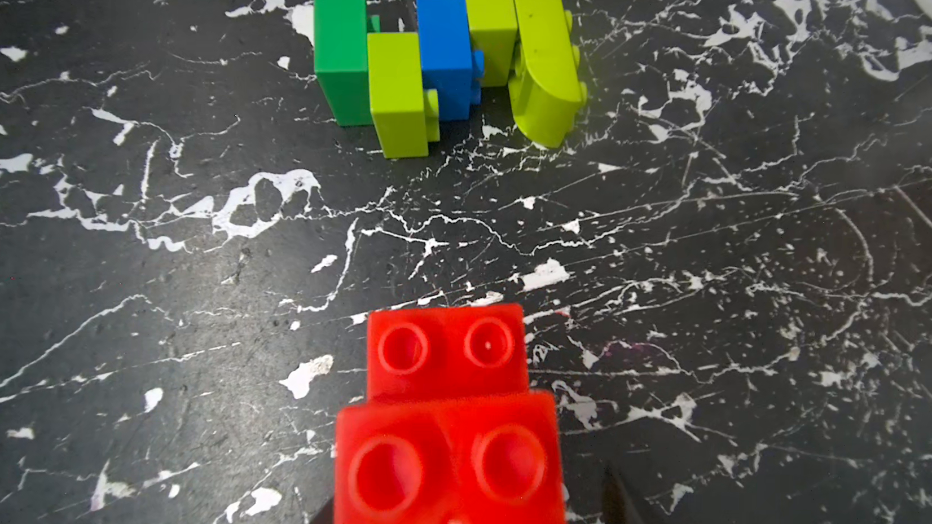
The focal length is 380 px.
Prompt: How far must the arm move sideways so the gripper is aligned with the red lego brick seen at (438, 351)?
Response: 1.0 cm to the left, more or less.

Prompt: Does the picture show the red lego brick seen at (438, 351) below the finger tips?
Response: No.

